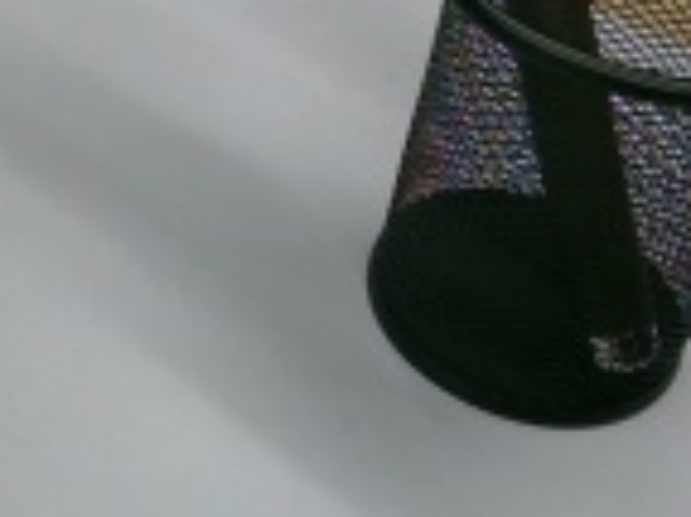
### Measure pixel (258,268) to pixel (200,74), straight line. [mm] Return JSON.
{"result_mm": 93}

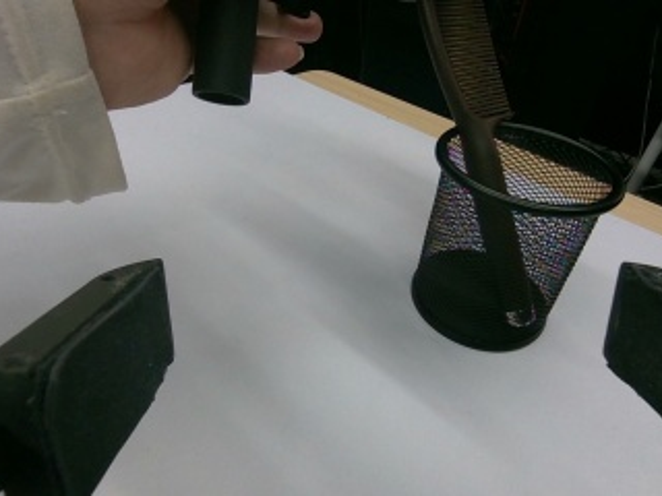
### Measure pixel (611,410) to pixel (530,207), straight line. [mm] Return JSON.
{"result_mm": 121}

